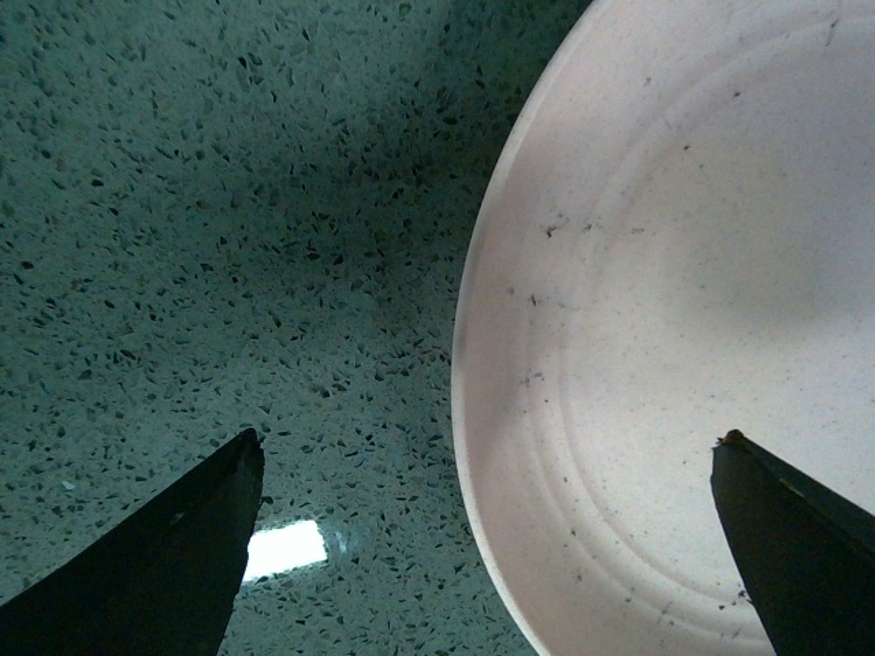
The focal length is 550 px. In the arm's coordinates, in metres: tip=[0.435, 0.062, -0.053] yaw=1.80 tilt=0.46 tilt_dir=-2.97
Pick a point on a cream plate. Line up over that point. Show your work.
Cream plate: at (670, 283)
Going straight down, the gripper lands at: (478, 439)
Offset right in the image ≈ 0.050 m
Offset up in the image ≈ 0.034 m
Image right, in the arm's axes = (cos(yaw), sin(yaw)) = (cos(1.80), sin(1.80)) = (-0.227, 0.974)
Image up, in the arm's axes = (-sin(yaw), cos(yaw)) = (-0.974, -0.227)
Move = offset right × image right + offset up × image up = 0.050 × (-0.227, 0.974) + 0.034 × (-0.974, -0.227) = (-0.044, 0.041) m
Target = tip + move = (0.435, 0.062) + (-0.044, 0.041) = (0.391, 0.103) m
Distance to move = √((-0.044)² + 0.041²) = 0.060 m
Already lined up (within 0.02 m)? 0.060 ≥ 0.02, so no
